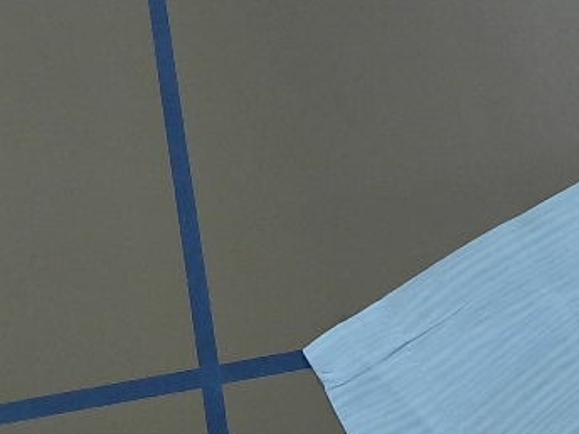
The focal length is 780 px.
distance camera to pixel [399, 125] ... 434 mm
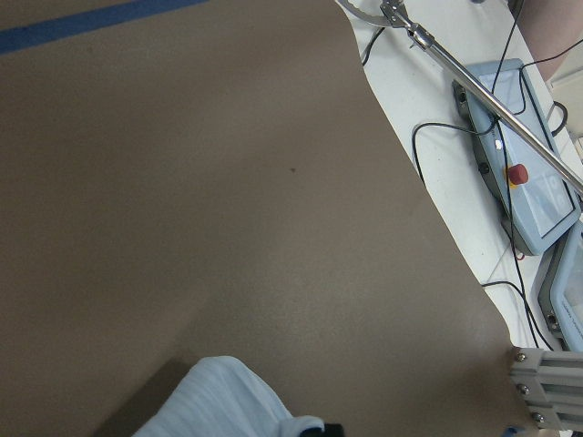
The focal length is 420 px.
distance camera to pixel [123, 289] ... 196 mm
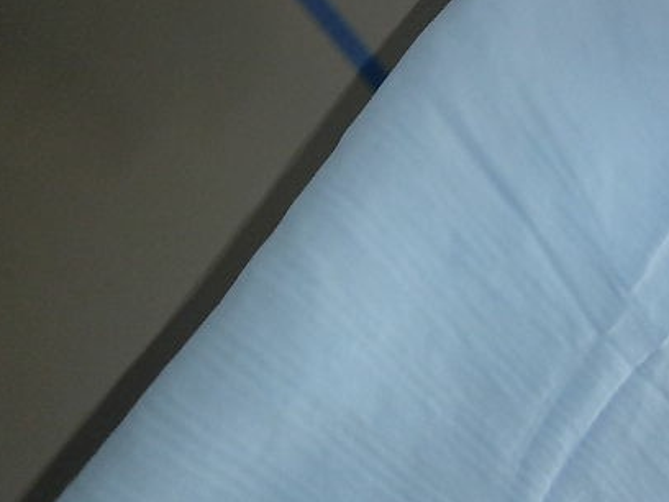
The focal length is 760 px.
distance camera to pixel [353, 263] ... 296 mm
